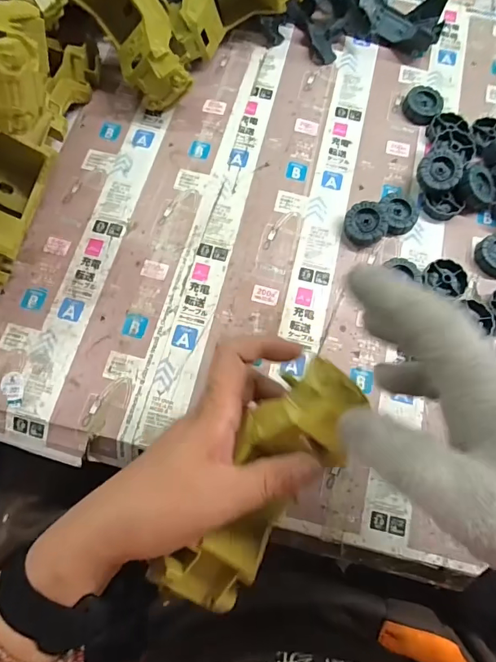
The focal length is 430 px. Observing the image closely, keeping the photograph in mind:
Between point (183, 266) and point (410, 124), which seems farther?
point (410, 124)

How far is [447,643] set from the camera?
0.339m

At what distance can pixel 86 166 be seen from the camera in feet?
1.402

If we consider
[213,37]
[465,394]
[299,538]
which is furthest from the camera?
[213,37]

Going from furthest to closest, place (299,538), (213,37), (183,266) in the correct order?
(213,37) → (183,266) → (299,538)

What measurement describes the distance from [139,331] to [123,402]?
2.44 inches

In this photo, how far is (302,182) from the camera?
1.391 ft

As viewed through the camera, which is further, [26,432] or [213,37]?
[213,37]

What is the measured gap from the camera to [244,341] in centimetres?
26.8

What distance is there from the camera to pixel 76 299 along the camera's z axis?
38.3 cm

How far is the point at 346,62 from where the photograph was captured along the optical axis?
0.469 meters

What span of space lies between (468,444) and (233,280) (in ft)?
0.805

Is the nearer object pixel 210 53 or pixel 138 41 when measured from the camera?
pixel 138 41

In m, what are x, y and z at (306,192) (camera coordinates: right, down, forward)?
(0.057, -0.135, 0.421)

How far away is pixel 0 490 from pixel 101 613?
261mm

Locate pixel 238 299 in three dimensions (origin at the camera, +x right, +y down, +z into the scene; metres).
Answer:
(-0.009, -0.028, 0.385)

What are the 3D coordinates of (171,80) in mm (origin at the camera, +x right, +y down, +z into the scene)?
(-71, -234, 403)

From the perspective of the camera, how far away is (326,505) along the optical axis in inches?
13.23

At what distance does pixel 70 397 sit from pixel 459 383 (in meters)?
0.293

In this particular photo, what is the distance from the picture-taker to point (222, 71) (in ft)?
1.509

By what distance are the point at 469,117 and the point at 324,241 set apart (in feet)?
0.699

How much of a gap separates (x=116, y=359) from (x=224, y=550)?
0.184 meters

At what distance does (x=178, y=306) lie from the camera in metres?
0.379
